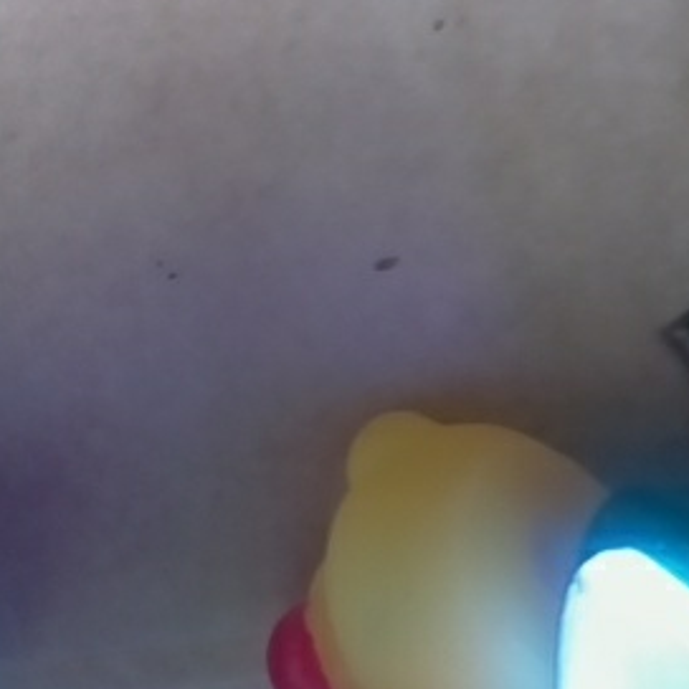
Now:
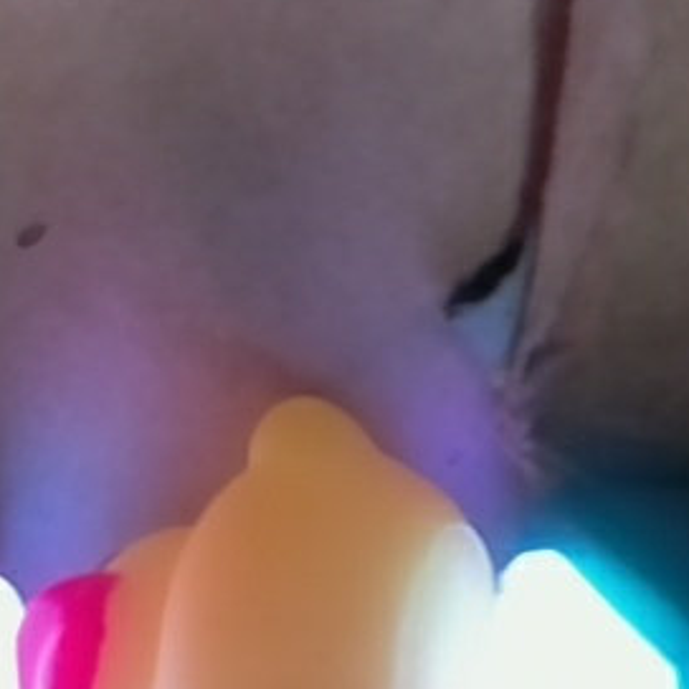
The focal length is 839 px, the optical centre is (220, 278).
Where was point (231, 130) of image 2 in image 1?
[536, 197]
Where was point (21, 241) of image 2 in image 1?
[378, 268]
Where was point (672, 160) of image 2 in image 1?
out of view
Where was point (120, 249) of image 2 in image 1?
[447, 277]
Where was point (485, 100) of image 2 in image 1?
out of view
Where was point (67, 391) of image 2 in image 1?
[395, 379]
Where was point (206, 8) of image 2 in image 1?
[528, 112]
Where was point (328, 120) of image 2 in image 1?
[603, 193]
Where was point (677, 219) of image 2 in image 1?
out of view
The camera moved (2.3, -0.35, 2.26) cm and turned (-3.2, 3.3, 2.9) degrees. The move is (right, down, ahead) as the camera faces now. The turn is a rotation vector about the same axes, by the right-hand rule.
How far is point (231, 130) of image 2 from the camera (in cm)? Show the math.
Match in image 1: (536, 197)
Lens distortion: small
Without the rotation = (536, 197) rotated by (3.2, -3.3, -2.9) degrees = (478, 137)
Shift in x = 478 - 231 = 247 px
Pixels from centre = 478 - 220 = 258 px
Depth = (focal length * move right - pixels from centre * move ahead) / shift = (839 * 2.3 - 258 * 2.26) / 247 = (1929.7 - 583.08) / 247 = 1346.62 / 247 = 5.5 cm
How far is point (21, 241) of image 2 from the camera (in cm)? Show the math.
Match in image 1: (378, 268)
Lens distortion: small
Without the rotation = (378, 268) rotated by (3.2, -3.3, -2.9) degrees = (327, 215)
Shift in x = 327 - 21 = 306 px
Pixels from centre = 327 - 220 = 107 px
Depth = (focal length * move right - pixels from centre * move ahead) / shift = (839 * 2.3 - 107 * 2.26) / 306 = (1929.7 - 241.82) / 306 = 1687.88 / 306 = 5.5 cm
